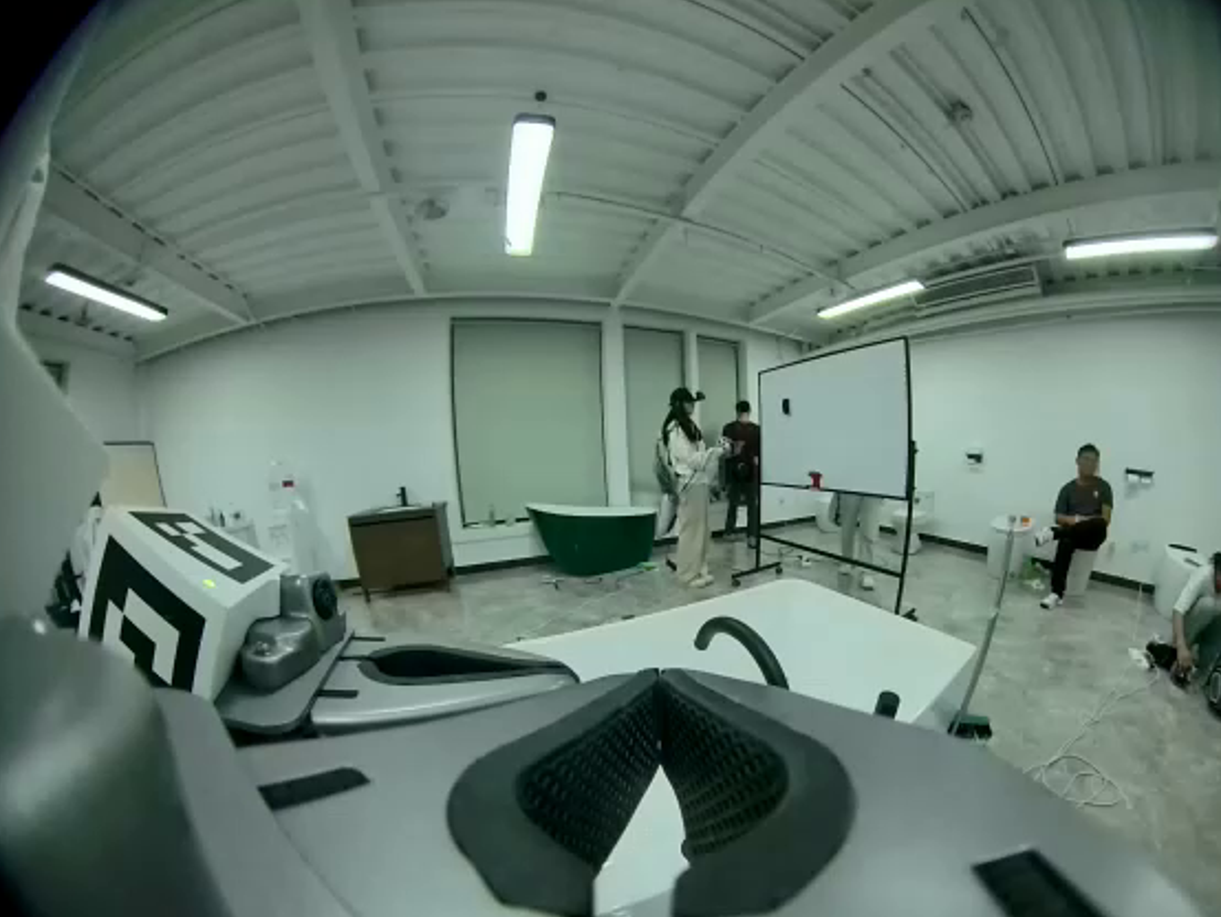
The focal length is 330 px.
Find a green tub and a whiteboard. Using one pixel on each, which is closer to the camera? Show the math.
Green tub: pixel (593, 530), depth ≈ 347.4 cm
Whiteboard: pixel (834, 422), depth ≈ 240.5 cm
Depths: 240.5 < 347.4
Closer: whiteboard
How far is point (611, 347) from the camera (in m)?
4.435
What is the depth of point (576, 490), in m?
4.536
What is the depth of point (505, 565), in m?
4.095
